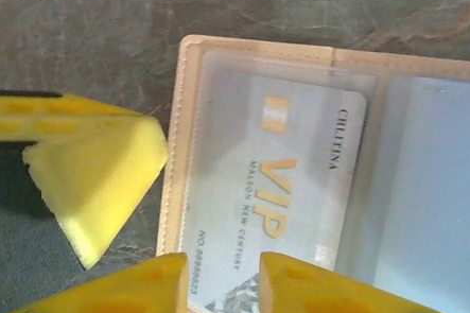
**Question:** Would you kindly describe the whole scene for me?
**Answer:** An open card holder with clear plastic pockets and a tan edge lies on a dark grey, stone-like surface. A pale card with gold lettering sits in one of its pockets. Yellow gripper fingers reach in at the bottom of the view, and another yellow piece is on the left.

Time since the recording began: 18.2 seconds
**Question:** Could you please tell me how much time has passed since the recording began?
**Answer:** 18.2 seconds

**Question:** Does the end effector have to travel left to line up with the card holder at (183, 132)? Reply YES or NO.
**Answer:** YES

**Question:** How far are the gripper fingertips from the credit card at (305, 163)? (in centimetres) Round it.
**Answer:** 5 cm

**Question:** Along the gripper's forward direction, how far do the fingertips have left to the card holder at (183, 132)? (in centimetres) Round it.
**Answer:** 7 cm

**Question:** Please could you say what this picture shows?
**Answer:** It shows a pale VIP card in the clear pocket of an open card holder, with yellow gripper parts close by.

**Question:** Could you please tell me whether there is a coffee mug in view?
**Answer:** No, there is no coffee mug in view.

